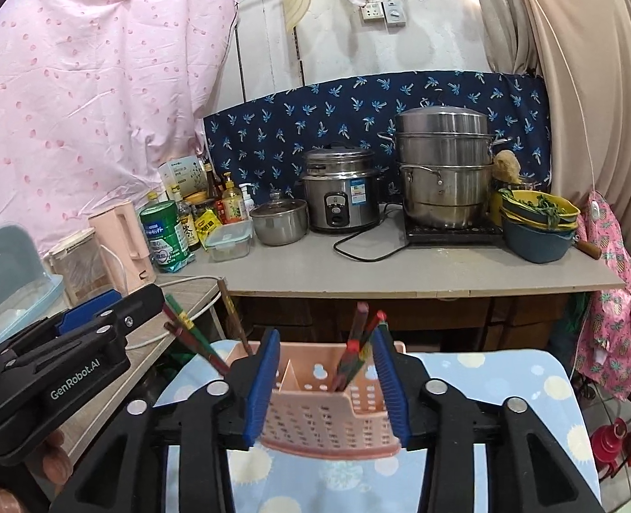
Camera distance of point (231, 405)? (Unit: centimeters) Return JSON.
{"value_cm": 7.3}
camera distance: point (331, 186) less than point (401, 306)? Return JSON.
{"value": false}
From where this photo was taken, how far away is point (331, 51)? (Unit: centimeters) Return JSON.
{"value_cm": 94.3}
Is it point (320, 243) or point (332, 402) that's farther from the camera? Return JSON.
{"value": "point (320, 243)"}
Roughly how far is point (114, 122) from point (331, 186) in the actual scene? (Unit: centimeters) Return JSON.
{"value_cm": 75.6}
